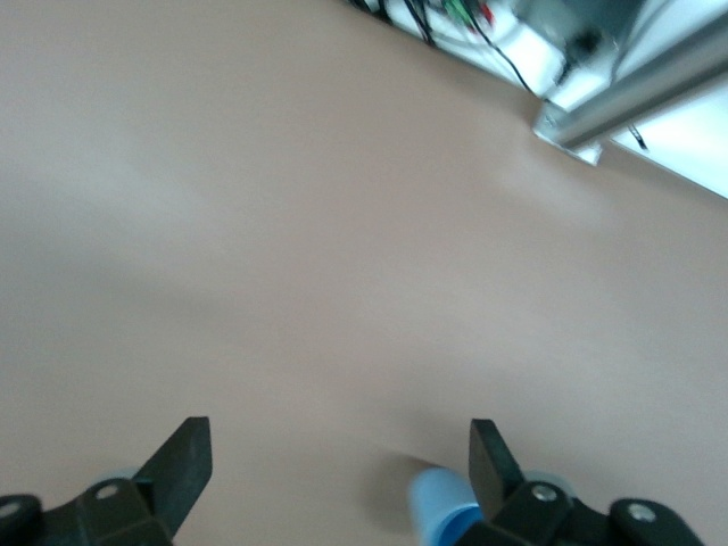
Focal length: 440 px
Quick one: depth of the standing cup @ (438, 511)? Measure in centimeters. The standing cup @ (438, 511) sits about 39.2 centimeters away.
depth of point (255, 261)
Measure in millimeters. It's about 449 millimeters away.
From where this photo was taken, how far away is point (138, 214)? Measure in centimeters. Depth: 43.5 centimeters.
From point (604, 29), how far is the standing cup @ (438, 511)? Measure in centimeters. They're about 46.9 centimeters apart.
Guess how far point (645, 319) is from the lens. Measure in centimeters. Depth: 50.2 centimeters.
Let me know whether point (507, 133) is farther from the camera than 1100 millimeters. no
